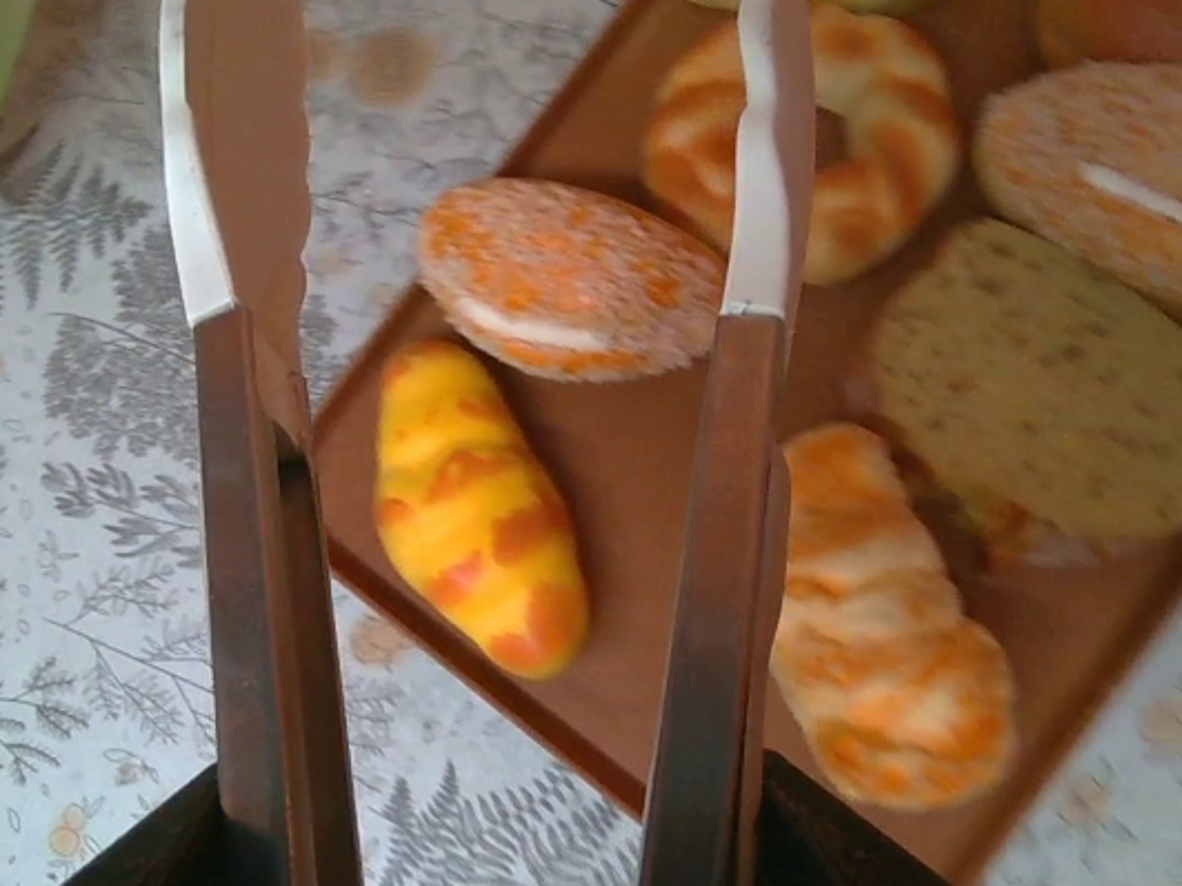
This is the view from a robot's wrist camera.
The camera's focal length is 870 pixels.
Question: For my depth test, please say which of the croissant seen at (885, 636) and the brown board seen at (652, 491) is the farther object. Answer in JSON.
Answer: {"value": "brown board"}

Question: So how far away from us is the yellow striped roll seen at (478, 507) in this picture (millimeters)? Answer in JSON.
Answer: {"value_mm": 278}

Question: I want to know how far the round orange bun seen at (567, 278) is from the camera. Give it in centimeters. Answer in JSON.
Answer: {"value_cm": 27.0}

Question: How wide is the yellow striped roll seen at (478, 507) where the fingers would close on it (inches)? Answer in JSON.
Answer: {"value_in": 2.4}

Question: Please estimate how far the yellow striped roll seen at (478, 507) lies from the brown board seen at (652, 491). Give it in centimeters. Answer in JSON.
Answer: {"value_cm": 6.7}

